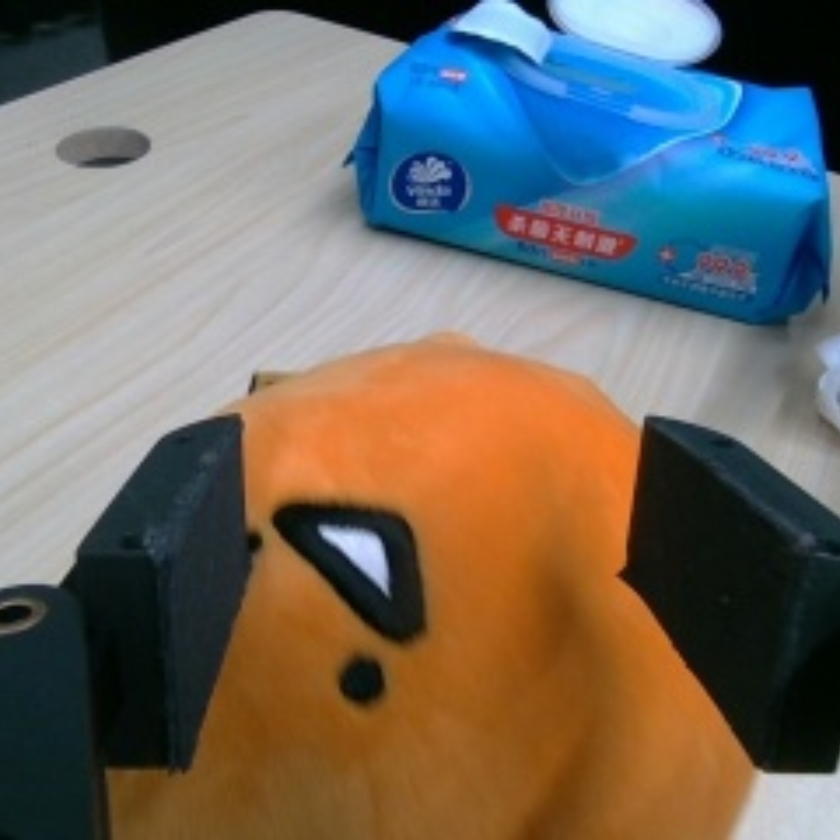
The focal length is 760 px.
**Exchanging the blue wet-wipe pack located at (589, 162) with the plush located at (383, 621), does the blue wet-wipe pack located at (589, 162) travel toward the image's right or left side?**
left

**Would sliding the plush located at (383, 621) a little leftward in the image bring it nearer to the blue wet-wipe pack located at (589, 162)?**
no

**Suppose you skip the plush located at (383, 621) except when it is nearer the camera than the blue wet-wipe pack located at (589, 162). Do you skip the plush located at (383, 621)?**
no

**If you scatter-plot the objects' pixel coordinates on matplotlib's default y-up axes without inverting them, which of the plush located at (383, 621) or the blue wet-wipe pack located at (589, 162) is plotted higher?**
the plush

